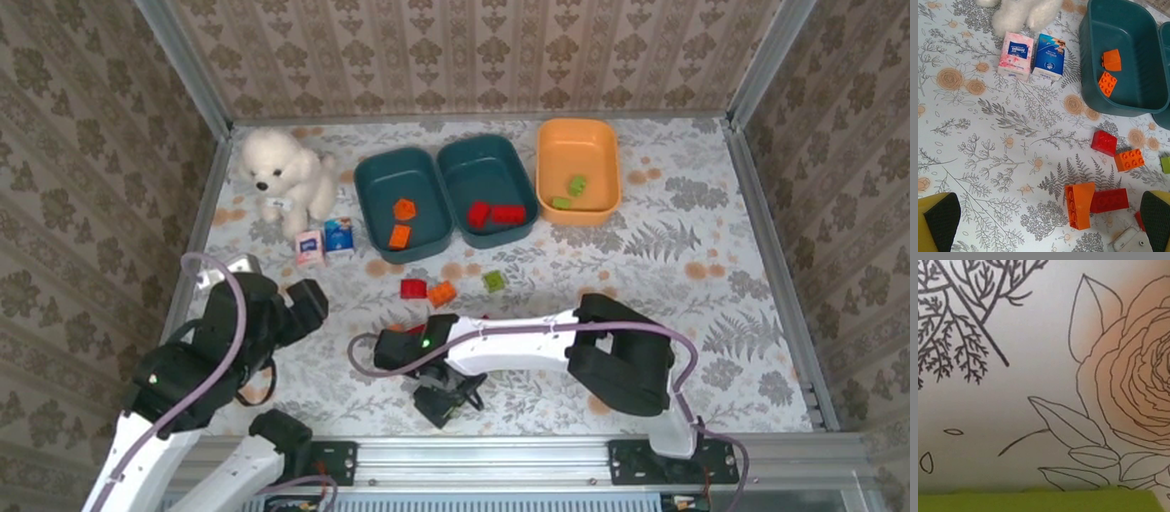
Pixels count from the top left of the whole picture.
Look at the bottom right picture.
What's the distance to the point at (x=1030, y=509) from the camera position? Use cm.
8.1 cm, roughly.

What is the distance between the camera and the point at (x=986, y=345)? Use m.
Somewhere near 0.073 m.

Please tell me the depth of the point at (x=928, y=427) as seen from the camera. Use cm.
The depth is 7.9 cm.

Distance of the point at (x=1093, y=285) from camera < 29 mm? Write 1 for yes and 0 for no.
0

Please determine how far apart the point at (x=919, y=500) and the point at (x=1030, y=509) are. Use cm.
I'd say 2.3 cm.

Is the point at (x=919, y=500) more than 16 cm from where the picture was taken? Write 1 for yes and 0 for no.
0

